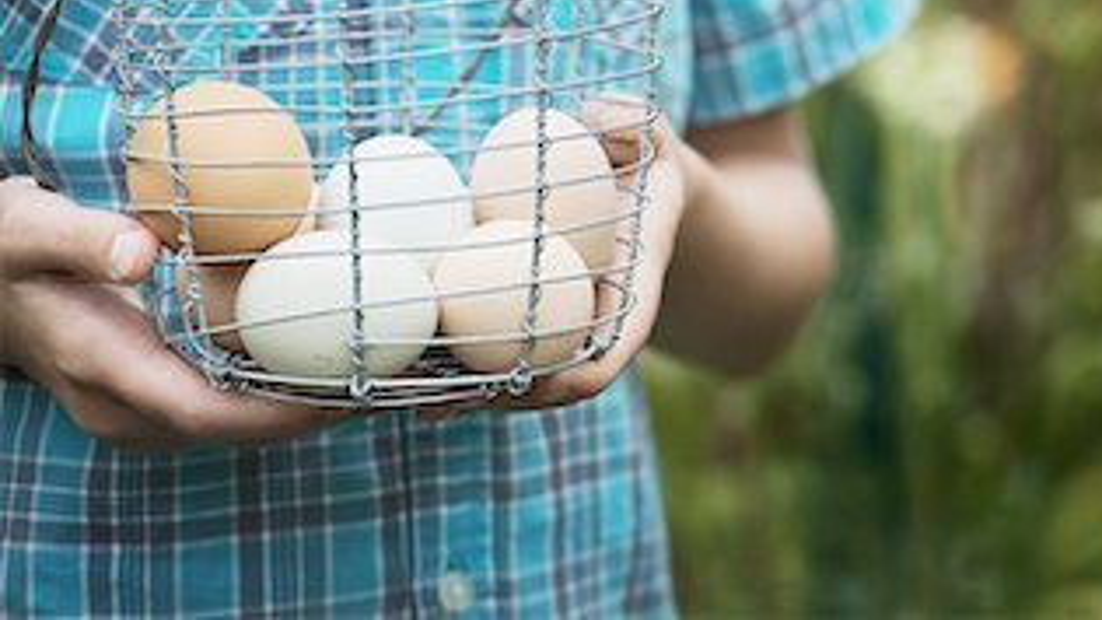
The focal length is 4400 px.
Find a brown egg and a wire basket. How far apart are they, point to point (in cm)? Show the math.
Brown egg: at (222, 169), depth ≈ 120.5 cm
Wire basket: at (383, 106), depth ≈ 129.3 cm
Offset across the image ≈ 4.0 cm
Depth offset = 129.3 - 120.5 = 8.8 cm
Total distance = √(offset across the image² + depth offset²) = √(4.0² + 8.8²) = 9.7 cm
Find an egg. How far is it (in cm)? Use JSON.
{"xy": [323, 306], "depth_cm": 119.2}
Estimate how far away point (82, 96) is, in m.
1.328
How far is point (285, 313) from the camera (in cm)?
119.5
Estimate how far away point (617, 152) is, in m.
1.296
